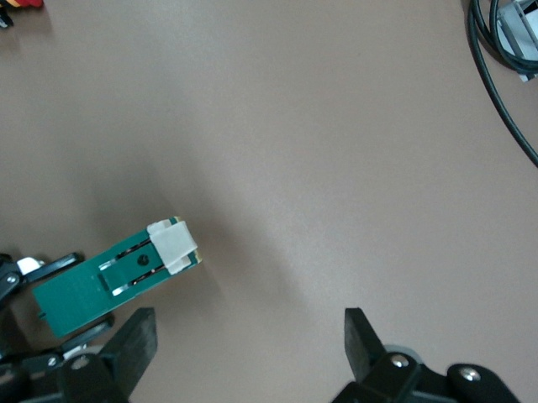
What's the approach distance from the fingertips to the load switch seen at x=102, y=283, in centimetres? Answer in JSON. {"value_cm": 8.1}
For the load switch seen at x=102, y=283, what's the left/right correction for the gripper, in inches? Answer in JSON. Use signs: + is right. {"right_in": -4.6}
